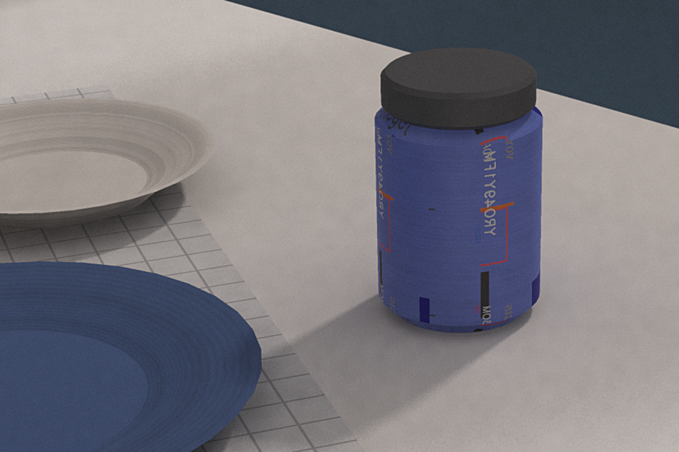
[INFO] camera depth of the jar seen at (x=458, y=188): 0.707 m
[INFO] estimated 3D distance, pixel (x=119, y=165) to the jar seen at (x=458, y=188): 0.256 m
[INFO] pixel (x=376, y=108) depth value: 0.991 m
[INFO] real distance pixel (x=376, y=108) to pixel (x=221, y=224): 0.173 m
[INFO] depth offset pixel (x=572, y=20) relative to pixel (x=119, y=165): 2.767 m
